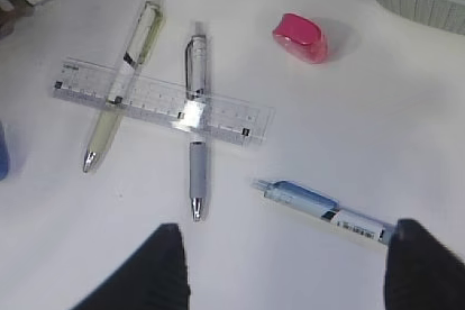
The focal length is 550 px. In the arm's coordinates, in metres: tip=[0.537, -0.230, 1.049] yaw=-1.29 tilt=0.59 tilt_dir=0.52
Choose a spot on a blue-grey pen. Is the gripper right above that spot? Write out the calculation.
Blue-grey pen: pixel (283, 192)
Going straight down, the gripper lands at: (334, 214)
Gap right in the picture ≈ -0.035 m
Gap up in the picture ≈ 0.014 m
Picture right, in the arm's axes = (cos(yaw), sin(yaw)) = (cos(-1.29), sin(-1.29)) = (0.277, -0.961)
Picture up, in the arm's axes = (-sin(yaw), cos(yaw)) = (0.961, 0.277)
Move = gap right × picture right + gap up × picture up = -0.035 × (0.277, -0.961) + 0.014 × (0.961, 0.277) = (0.004, 0.038) m
Goal = tip + move = (0.537, -0.230) + (0.004, 0.038) = (0.541, -0.192) m
Distance to move = √(0.004² + 0.038²) = 0.038 m
Lined up (within 0.02 m)? 0.038 ≥ 0.02, so no
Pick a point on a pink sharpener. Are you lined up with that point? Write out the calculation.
Pink sharpener: pixel (299, 35)
Going straight down, the gripper lands at: (334, 214)
Gap right in the picture ≈ -0.021 m
Gap up in the picture ≈ 0.121 m
Picture right, in the arm's axes = (cos(yaw), sin(yaw)) = (cos(-1.29), sin(-1.29)) = (0.277, -0.961)
Picture up, in the arm's axes = (-sin(yaw), cos(yaw)) = (0.961, 0.277)
Move = gap right × picture right + gap up × picture up = -0.021 × (0.277, -0.961) + 0.121 × (0.961, 0.277) = (0.110, 0.054) m
Goal = tip + move = (0.537, -0.230) + (0.110, 0.054) = (0.647, -0.176) m
Distance to move = √(0.110² + 0.054²) = 0.123 m
Lined up (within 0.02 m)? 0.123 ≥ 0.02, so no
